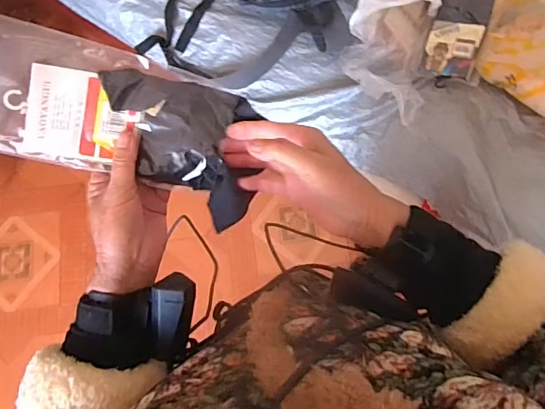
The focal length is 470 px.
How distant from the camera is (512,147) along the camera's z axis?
76.6 cm

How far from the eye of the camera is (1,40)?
37.1 centimetres

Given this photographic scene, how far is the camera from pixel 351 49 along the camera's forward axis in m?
0.736

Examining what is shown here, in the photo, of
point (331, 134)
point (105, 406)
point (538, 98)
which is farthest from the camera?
point (331, 134)

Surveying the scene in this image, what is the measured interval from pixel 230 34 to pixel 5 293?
994 millimetres

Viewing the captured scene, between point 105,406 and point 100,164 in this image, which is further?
point 100,164

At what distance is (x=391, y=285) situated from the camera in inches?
15.92

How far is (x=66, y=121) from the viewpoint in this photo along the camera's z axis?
40.9 cm

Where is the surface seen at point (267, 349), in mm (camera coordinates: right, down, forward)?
(-3, 87, 304)

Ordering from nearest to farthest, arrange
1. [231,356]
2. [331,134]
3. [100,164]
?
[231,356]
[100,164]
[331,134]

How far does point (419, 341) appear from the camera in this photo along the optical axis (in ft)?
1.100

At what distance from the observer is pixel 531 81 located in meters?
0.679

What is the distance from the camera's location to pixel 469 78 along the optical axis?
2.352ft

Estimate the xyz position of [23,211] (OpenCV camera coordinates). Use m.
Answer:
(-0.738, 0.015, 1.431)

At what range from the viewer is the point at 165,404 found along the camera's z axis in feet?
1.037

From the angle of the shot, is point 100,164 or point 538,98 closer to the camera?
point 100,164

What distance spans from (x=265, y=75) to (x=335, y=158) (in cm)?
56.8

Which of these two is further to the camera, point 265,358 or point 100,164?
point 100,164

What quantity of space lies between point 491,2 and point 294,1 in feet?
1.112

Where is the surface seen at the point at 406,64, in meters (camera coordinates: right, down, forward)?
(0.219, -0.229, 0.750)

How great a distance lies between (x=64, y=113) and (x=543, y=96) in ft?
2.163

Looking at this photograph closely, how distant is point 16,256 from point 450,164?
120.6 centimetres

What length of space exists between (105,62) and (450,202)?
59.4 cm
